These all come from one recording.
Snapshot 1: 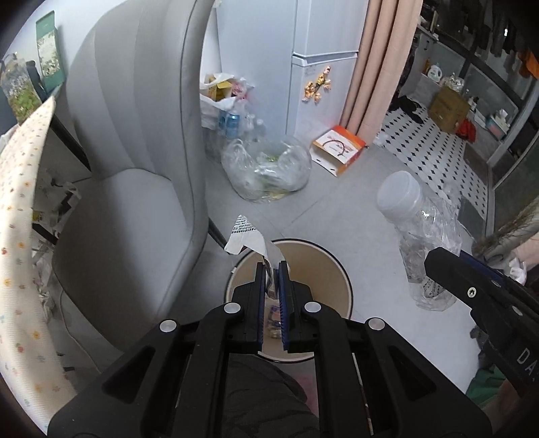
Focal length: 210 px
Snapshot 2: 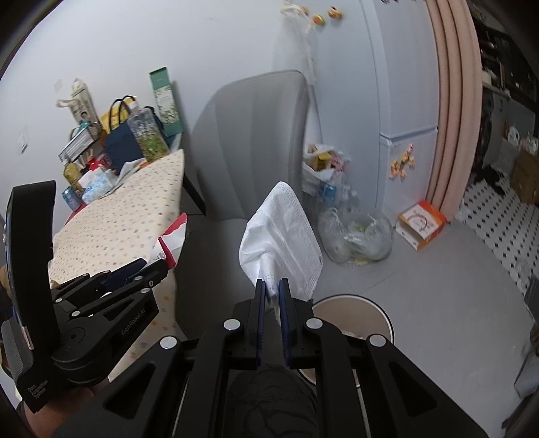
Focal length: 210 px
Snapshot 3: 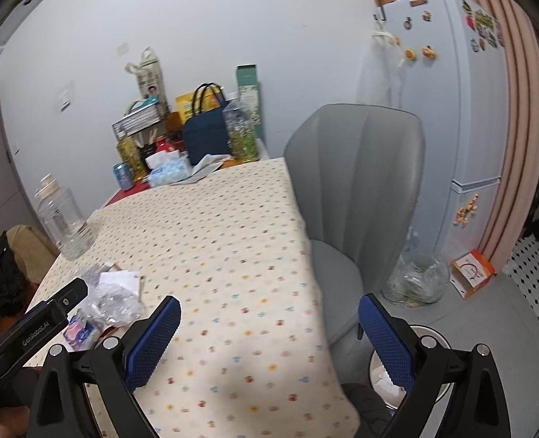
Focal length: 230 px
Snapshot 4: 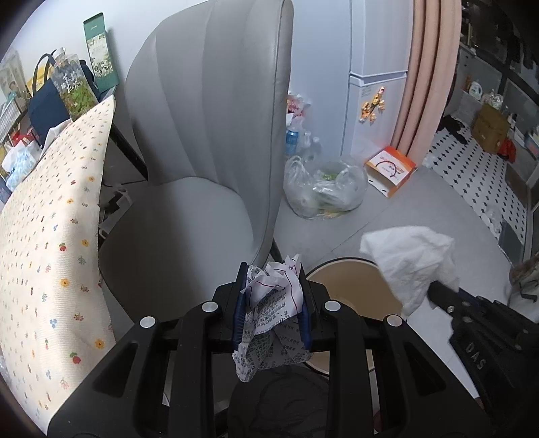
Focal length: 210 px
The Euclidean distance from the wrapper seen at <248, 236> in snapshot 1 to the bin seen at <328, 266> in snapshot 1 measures 31 cm.
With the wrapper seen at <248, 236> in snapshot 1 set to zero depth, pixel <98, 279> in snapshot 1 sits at 18 cm.
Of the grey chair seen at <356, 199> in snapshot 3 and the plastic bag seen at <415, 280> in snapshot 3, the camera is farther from the plastic bag.
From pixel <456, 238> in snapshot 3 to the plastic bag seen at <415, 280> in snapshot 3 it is 34 cm.
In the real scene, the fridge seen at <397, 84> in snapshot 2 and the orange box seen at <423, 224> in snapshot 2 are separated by 73 cm, point to point.
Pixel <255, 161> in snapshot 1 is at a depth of 82 cm.
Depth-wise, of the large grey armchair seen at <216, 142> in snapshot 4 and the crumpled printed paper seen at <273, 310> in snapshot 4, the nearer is the crumpled printed paper.
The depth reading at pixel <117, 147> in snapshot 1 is 42 cm.
